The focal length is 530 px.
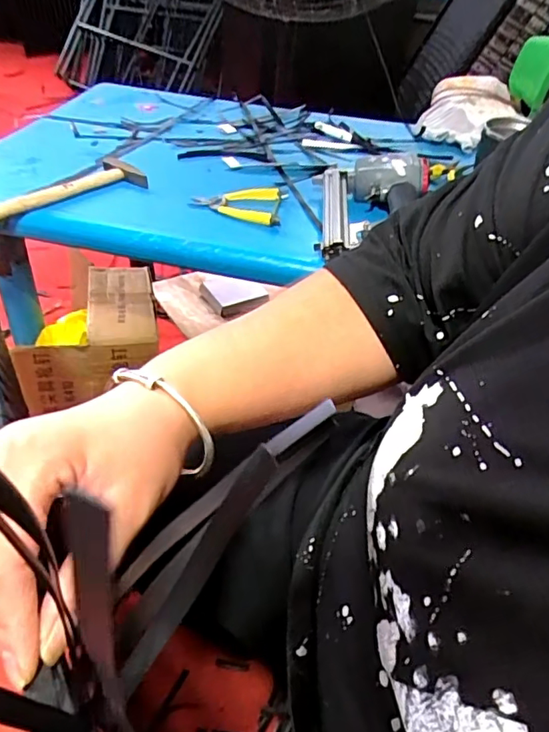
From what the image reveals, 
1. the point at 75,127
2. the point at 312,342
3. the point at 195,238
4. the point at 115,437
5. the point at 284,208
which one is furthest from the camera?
the point at 75,127

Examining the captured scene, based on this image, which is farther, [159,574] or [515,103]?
[515,103]

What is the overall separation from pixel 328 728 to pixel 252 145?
0.90 meters

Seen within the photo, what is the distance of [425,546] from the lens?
0.718 ft

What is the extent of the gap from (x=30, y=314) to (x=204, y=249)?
1.495 feet

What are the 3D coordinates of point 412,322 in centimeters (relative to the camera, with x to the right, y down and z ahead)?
(8.7, -2.8, 33.6)

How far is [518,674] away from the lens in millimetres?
171

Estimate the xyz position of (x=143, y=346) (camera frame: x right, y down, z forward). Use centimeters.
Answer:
(-22.9, -3.4, 93.5)

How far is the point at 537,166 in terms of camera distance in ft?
0.84

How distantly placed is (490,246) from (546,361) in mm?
94

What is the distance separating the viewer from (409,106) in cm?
214.5

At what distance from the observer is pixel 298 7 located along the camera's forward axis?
1.12 metres

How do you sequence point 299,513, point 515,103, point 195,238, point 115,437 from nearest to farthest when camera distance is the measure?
point 115,437 < point 299,513 < point 195,238 < point 515,103

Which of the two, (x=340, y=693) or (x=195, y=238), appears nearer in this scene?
(x=340, y=693)

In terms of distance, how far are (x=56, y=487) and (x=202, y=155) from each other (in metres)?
0.83

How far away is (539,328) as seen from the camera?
8.56 inches

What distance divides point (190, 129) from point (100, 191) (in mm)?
320

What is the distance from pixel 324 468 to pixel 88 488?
23.6 cm

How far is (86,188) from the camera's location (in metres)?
0.76

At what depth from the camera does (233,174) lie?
2.824ft

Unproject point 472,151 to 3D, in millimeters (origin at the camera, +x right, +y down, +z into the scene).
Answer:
(353, -382, 951)

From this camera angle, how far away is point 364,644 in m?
0.28
